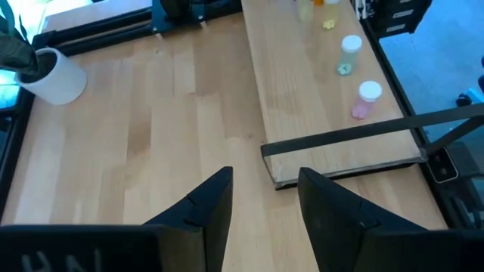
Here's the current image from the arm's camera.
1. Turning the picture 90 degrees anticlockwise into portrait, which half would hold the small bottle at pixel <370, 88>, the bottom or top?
top
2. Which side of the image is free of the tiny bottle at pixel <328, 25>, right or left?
left
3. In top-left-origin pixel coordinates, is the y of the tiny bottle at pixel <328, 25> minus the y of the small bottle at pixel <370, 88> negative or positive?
negative
